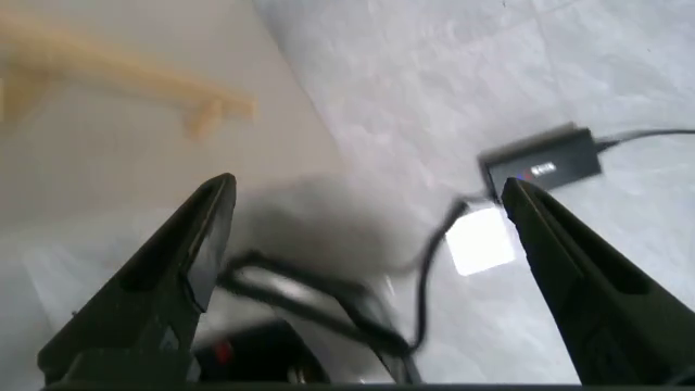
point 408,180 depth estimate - 28.8 inches
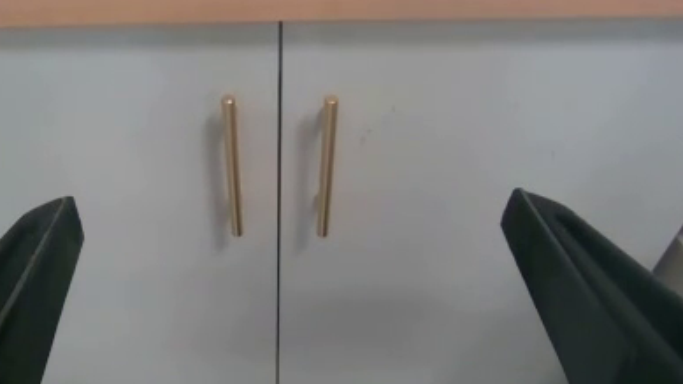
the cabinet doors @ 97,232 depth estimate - 19.6 inches
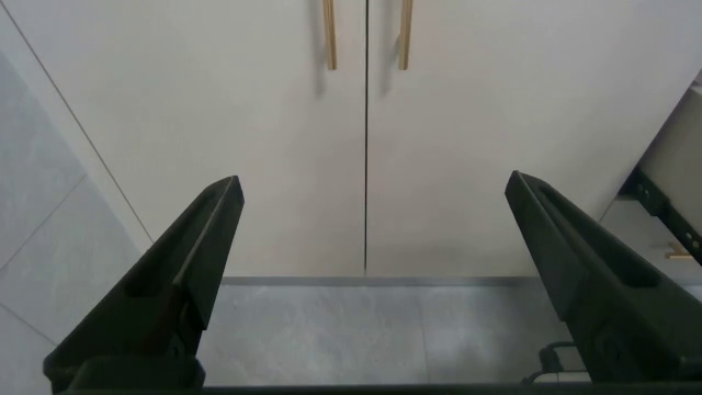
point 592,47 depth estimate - 15.1 inches
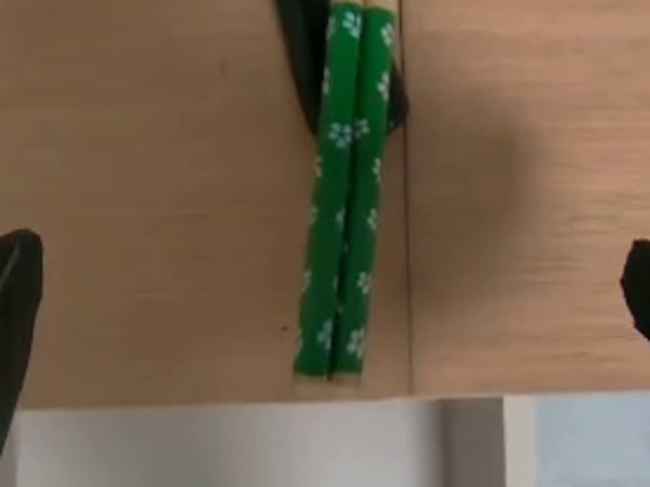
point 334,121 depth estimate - 6.0 inches
